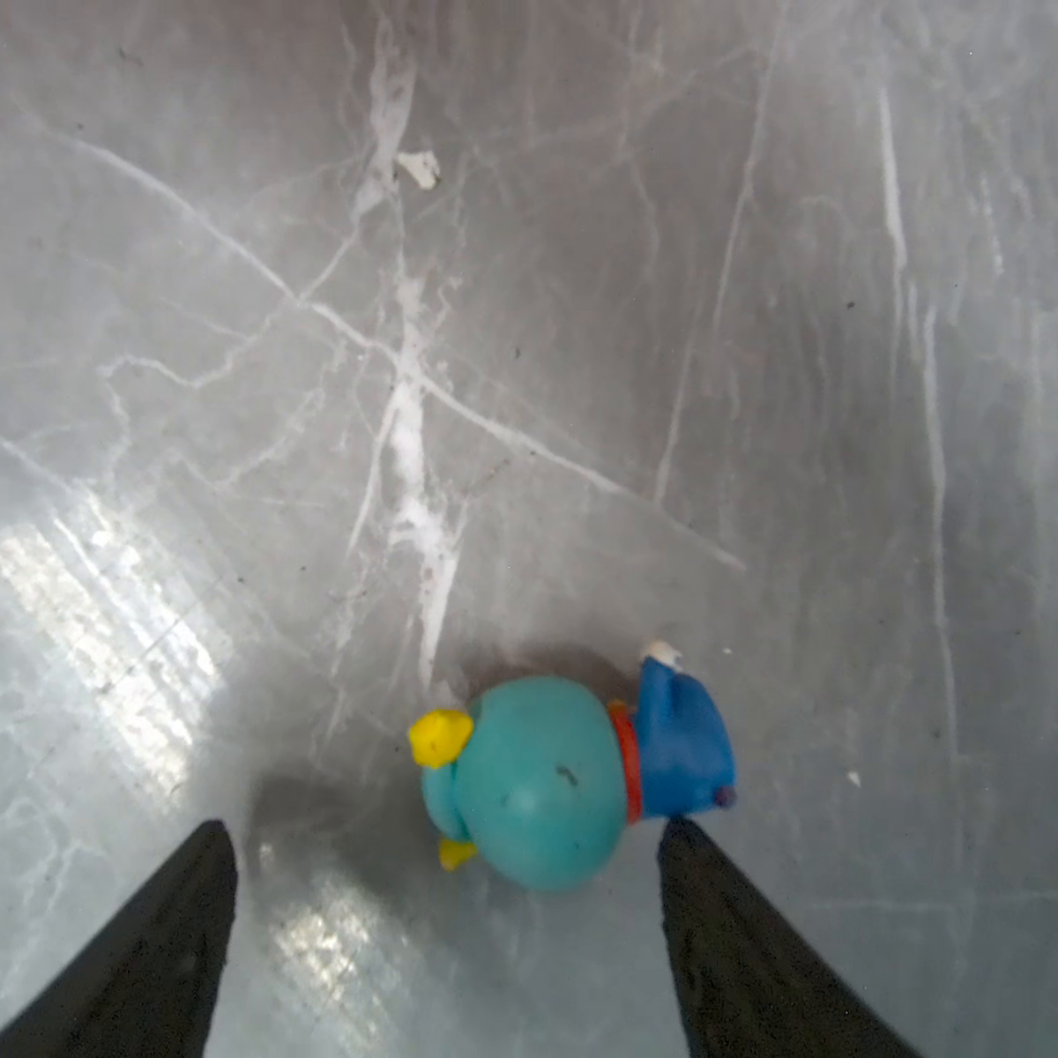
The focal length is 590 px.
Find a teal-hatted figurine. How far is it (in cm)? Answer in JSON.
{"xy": [550, 769], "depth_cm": 8.7}
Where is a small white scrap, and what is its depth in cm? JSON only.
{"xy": [421, 163], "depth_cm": 10.6}
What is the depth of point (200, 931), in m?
0.08
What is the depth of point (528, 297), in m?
0.11
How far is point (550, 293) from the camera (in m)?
0.11
